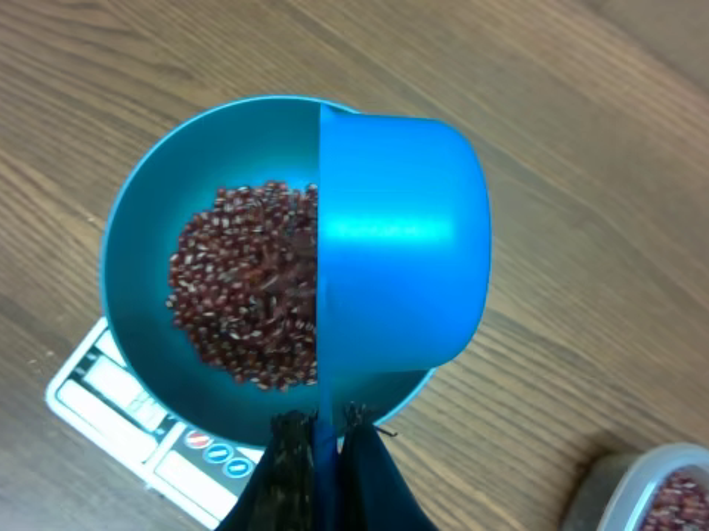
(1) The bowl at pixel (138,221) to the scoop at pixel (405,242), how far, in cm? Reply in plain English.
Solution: The distance of the bowl at pixel (138,221) from the scoop at pixel (405,242) is about 17.5 cm.
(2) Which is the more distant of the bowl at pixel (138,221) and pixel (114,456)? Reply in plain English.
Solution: Given the bowl at pixel (138,221) and pixel (114,456), the farther one from the lens is pixel (114,456).
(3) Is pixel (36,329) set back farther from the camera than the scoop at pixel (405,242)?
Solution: yes
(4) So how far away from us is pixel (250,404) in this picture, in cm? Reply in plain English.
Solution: The camera sees pixel (250,404) at a depth of 24.9 cm.
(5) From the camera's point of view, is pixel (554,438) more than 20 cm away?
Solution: yes
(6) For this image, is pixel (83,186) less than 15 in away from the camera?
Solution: yes
